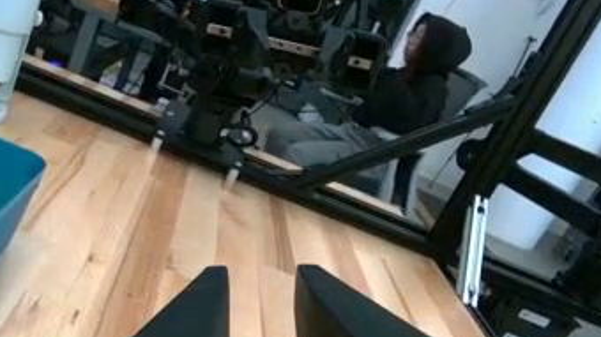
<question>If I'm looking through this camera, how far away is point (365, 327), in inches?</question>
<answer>roughly 3 in</answer>
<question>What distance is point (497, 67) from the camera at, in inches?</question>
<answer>roughly 157 in</answer>
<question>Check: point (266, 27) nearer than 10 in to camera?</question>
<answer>no</answer>
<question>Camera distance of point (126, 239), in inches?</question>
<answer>roughly 19 in</answer>
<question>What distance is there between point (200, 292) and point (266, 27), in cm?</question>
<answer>roughly 54 cm</answer>
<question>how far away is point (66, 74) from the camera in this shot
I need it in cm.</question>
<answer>roughly 83 cm</answer>
